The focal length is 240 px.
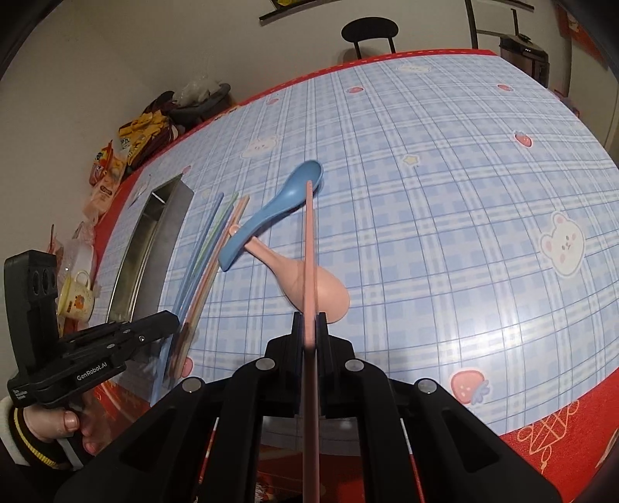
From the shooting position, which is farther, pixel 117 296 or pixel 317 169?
pixel 117 296

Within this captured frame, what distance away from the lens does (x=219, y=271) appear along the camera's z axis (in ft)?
0.804

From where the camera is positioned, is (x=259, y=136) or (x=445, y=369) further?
(x=259, y=136)

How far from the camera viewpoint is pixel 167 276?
0.283 metres

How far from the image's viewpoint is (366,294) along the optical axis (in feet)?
0.574

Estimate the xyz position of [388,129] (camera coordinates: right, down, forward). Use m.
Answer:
(0.097, -0.155, 0.247)

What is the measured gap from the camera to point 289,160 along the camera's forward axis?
0.286 m

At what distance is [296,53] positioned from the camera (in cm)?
86.1

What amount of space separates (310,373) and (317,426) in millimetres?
28

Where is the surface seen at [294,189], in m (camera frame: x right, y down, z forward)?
(-0.013, -0.069, 0.233)

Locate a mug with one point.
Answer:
(76,298)

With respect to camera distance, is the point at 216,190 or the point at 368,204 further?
the point at 216,190

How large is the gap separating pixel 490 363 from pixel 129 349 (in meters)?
0.252

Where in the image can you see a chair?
(369, 33)

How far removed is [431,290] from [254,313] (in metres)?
0.148

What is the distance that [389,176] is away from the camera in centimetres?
21.5

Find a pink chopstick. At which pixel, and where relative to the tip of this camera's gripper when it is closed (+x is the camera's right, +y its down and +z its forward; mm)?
(309, 247), offset (0, -43, 37)

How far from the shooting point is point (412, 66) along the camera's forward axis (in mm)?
308

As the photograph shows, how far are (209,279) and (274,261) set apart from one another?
0.276ft

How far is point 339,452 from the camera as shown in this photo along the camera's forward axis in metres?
0.126
